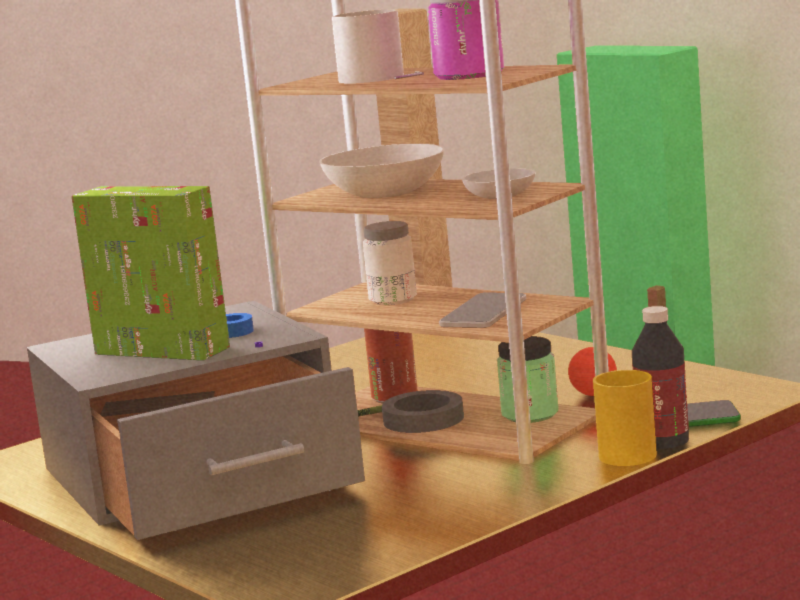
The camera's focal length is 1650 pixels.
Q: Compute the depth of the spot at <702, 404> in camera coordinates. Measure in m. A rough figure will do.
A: 2.1 m
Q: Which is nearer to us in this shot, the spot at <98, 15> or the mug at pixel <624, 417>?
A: the mug at pixel <624, 417>
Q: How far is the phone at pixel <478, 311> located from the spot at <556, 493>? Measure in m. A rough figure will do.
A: 0.3 m
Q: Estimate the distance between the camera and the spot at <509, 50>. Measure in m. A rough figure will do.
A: 4.5 m
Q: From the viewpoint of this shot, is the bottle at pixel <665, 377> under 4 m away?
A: yep
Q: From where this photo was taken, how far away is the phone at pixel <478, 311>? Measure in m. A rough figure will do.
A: 2.1 m
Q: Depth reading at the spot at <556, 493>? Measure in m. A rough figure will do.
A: 1.9 m
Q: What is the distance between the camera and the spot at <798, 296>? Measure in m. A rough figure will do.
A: 4.3 m
